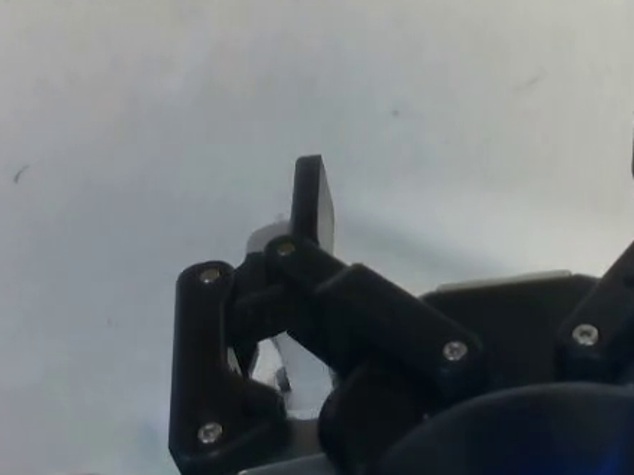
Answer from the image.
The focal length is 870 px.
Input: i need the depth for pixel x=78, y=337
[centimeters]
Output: roughly 64.1 cm
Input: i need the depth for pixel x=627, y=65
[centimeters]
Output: roughly 47.4 cm
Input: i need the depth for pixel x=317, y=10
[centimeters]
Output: roughly 46.8 cm
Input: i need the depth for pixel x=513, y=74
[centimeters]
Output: roughly 48.3 cm
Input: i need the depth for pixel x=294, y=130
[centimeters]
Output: roughly 51.6 cm
